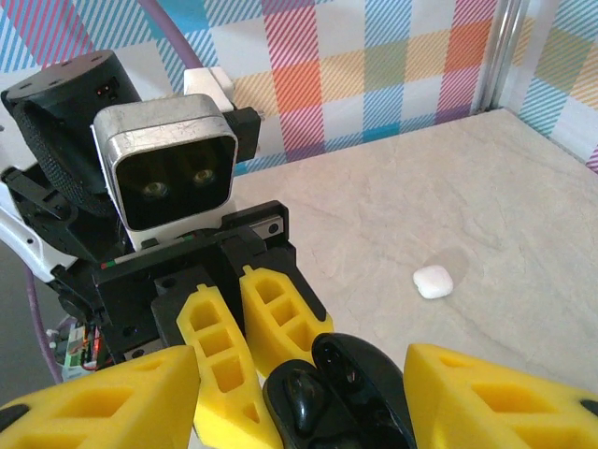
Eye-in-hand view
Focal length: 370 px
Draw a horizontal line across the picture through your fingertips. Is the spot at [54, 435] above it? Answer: no
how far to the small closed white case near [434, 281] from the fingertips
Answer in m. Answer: about 0.424 m
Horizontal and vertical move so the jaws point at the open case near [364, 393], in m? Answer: 0.020 m right; 0.024 m down
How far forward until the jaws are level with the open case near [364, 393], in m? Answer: about 0.011 m
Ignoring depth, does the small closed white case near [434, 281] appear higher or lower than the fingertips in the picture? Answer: higher
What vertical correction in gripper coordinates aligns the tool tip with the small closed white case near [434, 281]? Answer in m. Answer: 0.202 m down
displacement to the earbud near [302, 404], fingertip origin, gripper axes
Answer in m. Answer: 0.001 m right; 0.027 m down; 0.009 m forward
